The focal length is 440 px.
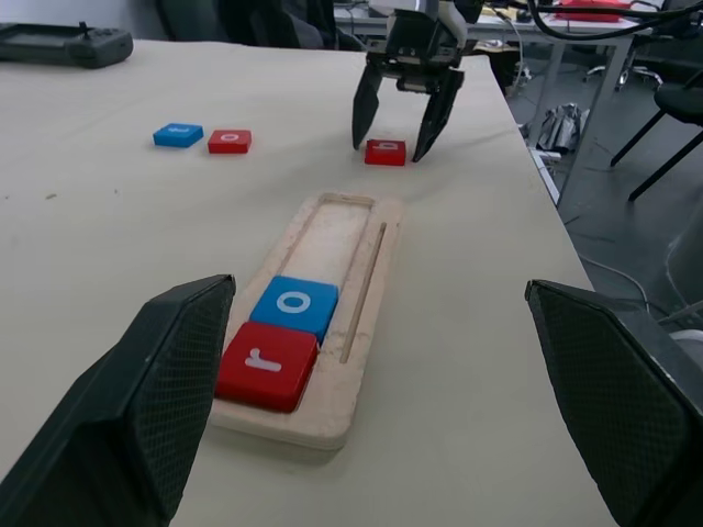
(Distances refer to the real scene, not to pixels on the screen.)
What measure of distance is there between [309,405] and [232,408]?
0.081 feet

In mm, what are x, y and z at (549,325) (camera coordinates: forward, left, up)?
(93, -43, -13)

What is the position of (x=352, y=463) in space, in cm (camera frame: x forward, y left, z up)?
(13.4, 0.0, -6.1)

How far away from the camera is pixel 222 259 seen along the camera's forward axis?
21.9cm

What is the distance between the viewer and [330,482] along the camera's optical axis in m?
0.129

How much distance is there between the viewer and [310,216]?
0.245 m

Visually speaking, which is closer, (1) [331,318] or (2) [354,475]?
(2) [354,475]

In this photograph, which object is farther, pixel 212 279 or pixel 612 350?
pixel 212 279

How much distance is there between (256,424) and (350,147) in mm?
258

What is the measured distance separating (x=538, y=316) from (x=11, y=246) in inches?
10.07

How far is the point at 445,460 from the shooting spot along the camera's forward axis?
0.133 metres

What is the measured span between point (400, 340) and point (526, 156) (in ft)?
0.766

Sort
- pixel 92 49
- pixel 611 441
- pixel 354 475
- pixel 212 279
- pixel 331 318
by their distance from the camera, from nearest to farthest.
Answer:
pixel 611 441 → pixel 212 279 → pixel 354 475 → pixel 331 318 → pixel 92 49

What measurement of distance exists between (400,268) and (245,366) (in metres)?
0.097

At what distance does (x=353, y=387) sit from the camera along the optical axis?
148 mm

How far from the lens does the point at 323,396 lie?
0.144 m

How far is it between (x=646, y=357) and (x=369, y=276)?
0.468 ft

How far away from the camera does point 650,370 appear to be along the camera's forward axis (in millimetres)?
62

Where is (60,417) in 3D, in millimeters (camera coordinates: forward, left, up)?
(56, 38, -20)

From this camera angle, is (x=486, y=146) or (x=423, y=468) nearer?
(x=423, y=468)

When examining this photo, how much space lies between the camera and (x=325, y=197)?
26.9 cm

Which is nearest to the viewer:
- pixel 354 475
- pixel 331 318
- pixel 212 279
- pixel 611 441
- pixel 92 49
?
pixel 611 441

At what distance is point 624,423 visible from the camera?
0.067 m
